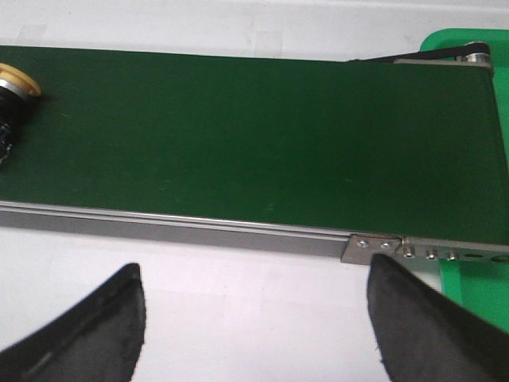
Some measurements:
1. Along the gripper's pointing direction, would the green tray near (478, 286) lie beyond a 4 in advance? (Y/N)
Y
2. For the green tray near (478, 286), what's the left/right correction for the gripper?
Right by 6.9 in
